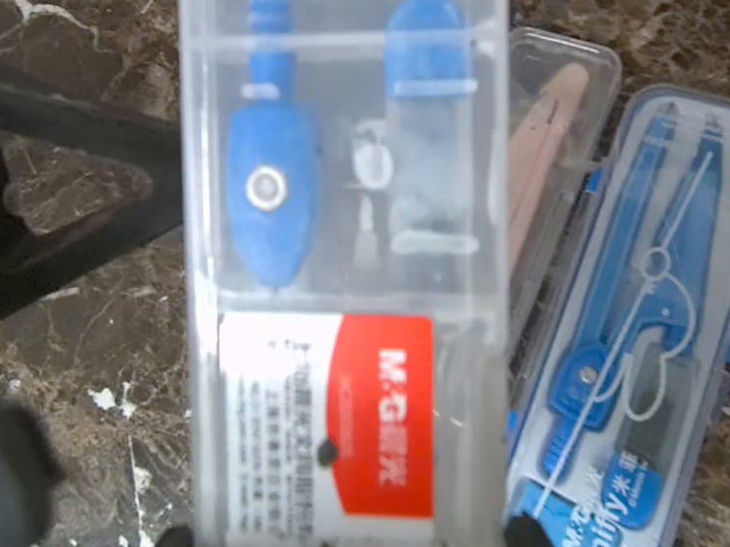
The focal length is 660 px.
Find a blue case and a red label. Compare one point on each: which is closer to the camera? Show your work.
Blue case: pixel (625, 384), depth ≈ 20.0 cm
Red label: pixel (382, 429), depth ≈ 8.0 cm
Depths: 8.0 < 20.0
Closer to the camera: red label
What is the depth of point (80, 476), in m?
0.266
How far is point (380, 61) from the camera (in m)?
0.081
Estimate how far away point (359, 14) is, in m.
0.081
